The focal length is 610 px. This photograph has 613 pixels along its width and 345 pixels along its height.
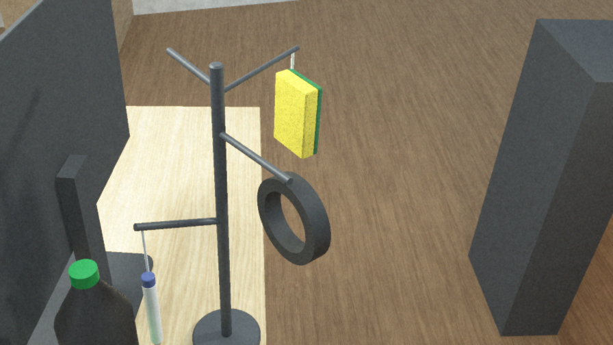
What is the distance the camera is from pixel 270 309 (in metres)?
2.18

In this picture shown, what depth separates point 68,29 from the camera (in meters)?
0.85

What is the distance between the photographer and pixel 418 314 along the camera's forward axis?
219.5 centimetres

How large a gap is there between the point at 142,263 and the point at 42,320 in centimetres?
18.5

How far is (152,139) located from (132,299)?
49.5 centimetres

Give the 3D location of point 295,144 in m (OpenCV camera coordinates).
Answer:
(-0.014, -0.035, 0.780)

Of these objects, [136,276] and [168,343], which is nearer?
[168,343]

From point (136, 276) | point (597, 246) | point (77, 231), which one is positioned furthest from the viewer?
point (597, 246)

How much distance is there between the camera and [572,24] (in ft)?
6.00

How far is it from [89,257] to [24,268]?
16.5 centimetres

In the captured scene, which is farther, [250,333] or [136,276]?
[136,276]

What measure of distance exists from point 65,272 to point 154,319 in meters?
0.33

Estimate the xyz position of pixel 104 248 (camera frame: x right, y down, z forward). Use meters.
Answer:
(-0.326, 0.122, 0.985)

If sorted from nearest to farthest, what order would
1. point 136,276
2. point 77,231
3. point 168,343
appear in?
point 77,231
point 168,343
point 136,276

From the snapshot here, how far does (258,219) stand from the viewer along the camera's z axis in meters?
1.21

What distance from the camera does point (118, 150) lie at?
1.11 metres

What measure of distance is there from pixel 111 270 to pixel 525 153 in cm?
136.9

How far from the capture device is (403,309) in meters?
2.21

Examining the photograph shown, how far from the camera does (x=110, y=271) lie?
1.07m

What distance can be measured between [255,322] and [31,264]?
362mm

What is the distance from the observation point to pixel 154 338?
0.84m

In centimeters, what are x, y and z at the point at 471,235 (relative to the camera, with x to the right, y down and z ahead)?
(69.0, 26.4, 255.2)

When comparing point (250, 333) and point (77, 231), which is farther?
point (250, 333)
